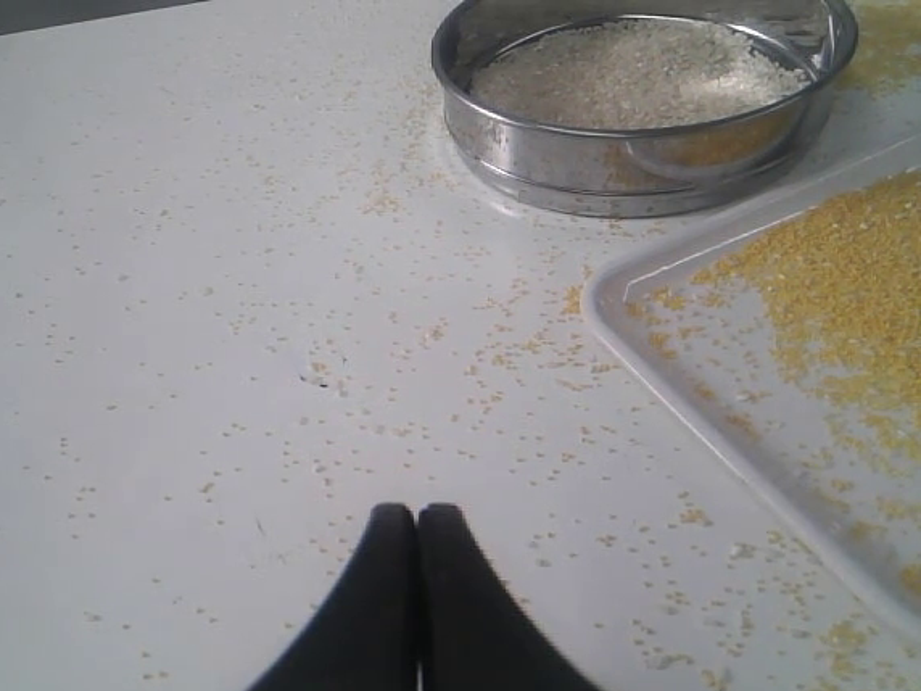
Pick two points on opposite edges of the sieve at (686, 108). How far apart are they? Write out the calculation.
True size ≈ 17.8 cm
Opposite edges: (445, 108), (830, 108)
Apparent size = 830 − 445 = 385 px
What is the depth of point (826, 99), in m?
0.362
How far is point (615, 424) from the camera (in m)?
0.291
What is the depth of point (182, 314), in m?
0.369
